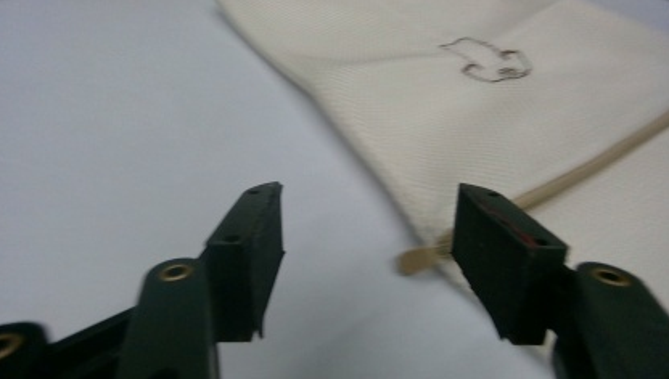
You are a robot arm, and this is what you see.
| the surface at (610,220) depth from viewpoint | 20 centimeters |
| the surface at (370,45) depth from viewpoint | 29 centimeters |
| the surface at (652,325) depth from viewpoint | 6 centimeters |
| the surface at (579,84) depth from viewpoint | 29 centimeters |
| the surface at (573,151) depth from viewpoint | 23 centimeters |
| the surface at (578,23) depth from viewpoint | 37 centimeters |
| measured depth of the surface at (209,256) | 7 centimeters |
